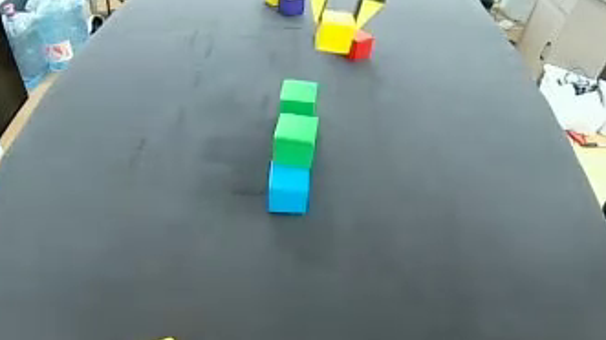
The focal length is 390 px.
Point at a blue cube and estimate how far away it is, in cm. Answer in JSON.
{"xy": [288, 196], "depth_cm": 29.4}
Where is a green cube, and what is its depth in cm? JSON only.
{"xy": [295, 132], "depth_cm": 28.0}
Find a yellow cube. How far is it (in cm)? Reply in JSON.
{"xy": [335, 28], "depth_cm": 31.3}
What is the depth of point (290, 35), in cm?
47.5
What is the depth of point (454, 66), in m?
0.49
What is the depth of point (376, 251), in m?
0.30
